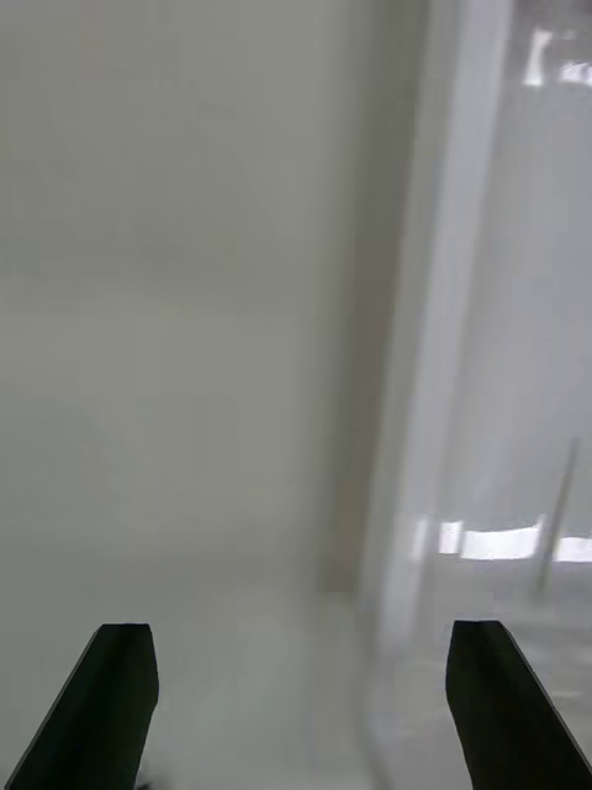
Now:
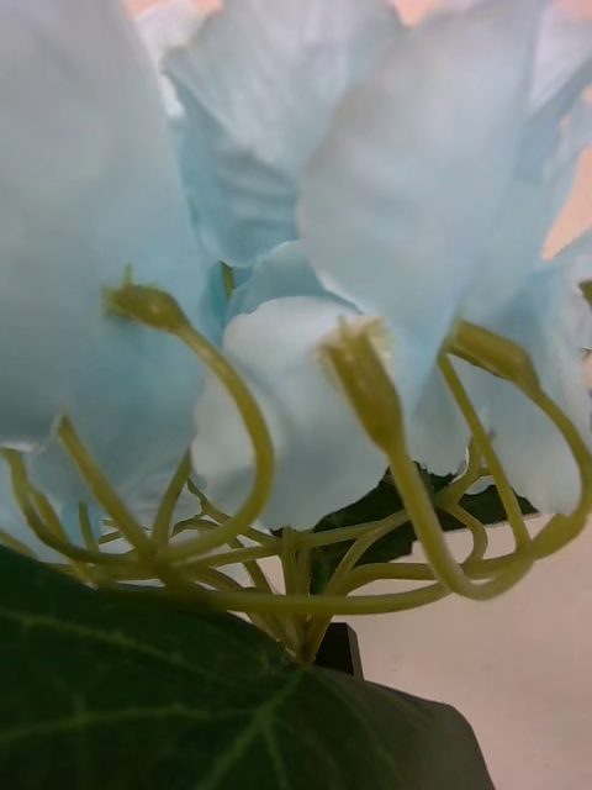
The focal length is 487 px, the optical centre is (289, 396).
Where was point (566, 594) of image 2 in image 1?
out of view
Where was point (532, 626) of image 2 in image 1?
out of view
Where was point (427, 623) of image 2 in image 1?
out of view
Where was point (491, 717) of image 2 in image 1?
out of view
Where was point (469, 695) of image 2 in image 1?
out of view
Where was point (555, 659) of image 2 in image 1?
out of view
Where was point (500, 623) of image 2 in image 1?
out of view
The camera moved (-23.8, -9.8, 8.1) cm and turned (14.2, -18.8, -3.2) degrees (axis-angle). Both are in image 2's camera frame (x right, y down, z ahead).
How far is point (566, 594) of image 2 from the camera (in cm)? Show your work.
Same point in image 1: out of view, so can't triangulate
Depth: about 16.4 cm
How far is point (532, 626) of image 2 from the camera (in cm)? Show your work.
Same point in image 1: out of view, so can't triangulate
Depth: about 16.8 cm
